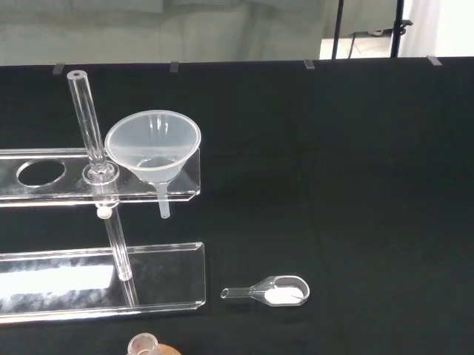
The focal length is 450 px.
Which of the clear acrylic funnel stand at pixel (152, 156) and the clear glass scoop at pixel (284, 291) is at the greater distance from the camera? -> clear glass scoop
